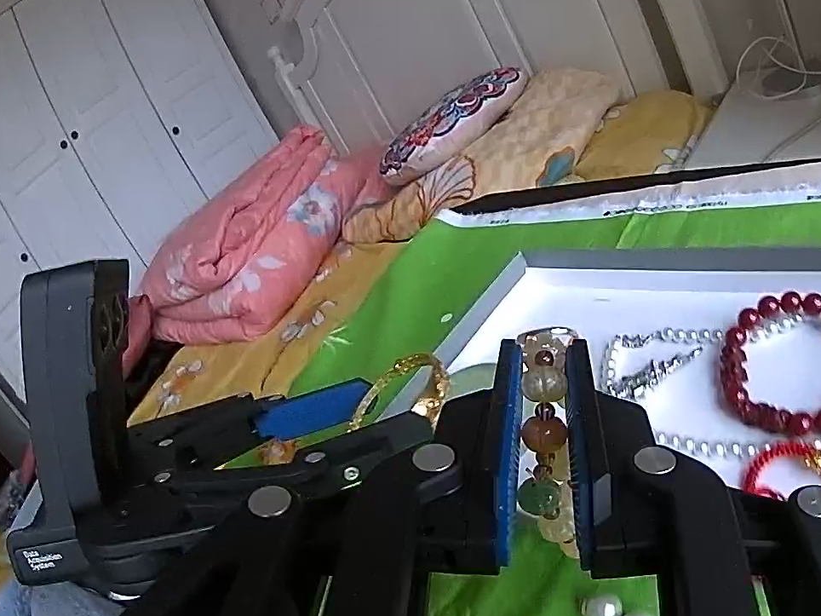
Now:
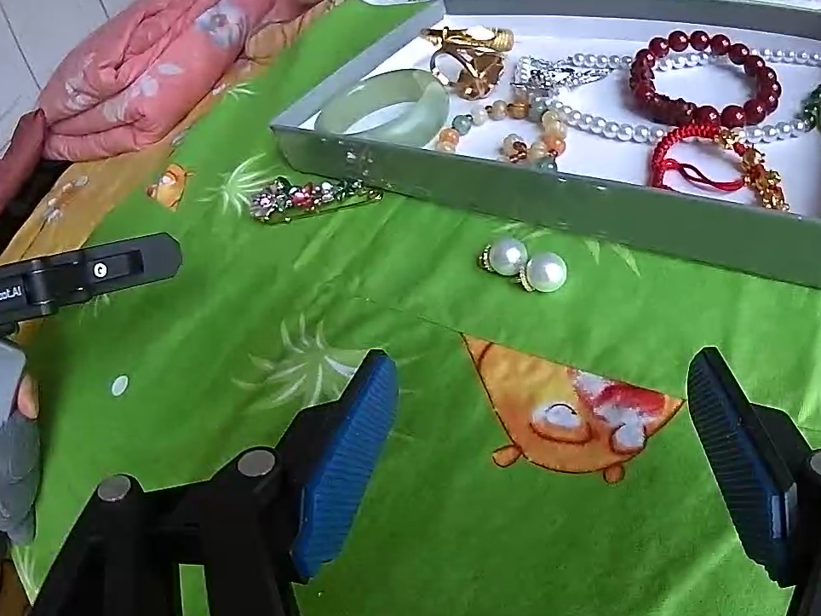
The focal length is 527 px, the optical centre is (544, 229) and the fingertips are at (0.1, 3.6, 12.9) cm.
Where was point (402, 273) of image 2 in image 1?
[508, 610]
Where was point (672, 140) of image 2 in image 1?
[763, 462]
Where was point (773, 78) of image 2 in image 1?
out of view
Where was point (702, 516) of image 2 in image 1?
out of view
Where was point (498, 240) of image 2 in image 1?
[595, 596]
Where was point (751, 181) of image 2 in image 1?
out of view
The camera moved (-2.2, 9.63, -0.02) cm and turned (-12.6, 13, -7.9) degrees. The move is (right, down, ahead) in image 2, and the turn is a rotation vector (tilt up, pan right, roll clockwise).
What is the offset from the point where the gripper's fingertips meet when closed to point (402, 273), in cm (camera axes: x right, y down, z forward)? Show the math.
Match in image 1: (508, 610)
Lens distortion: too large to triangulate
Depth by eye ≈ 20.0 cm
Right of the camera = (x − centre x) × depth / focal length = (402 − 544) × 20.0 / 527 = -5.4 cm
Down from the camera = (y − centre y) × depth / focal length = (273 − 229) × 20.0 / 527 = 1.7 cm
From the fingertips = (right, down, depth) − fingertips = (-5.4, 1.7, 20.0) − (0.1, 3.6, 12.9) = (-5.5, -1.9, 7.1) cm
Would closing now pinch that exact spot? no
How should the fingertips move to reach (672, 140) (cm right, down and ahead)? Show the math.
Match in image 1: (763, 462)
Lens distortion: too large to triangulate
Depth by eye ≈ 21.6 cm
Right of the camera ≈ 5.4 cm
Down from the camera ≈ -3.8 cm
From the fingertips = (right, down, depth) − fingertips = (5.4, -3.8, 21.6) − (0.1, 3.6, 12.9) = (5.3, -7.4, 8.7) cm
Would closing now pinch that exact spot? no
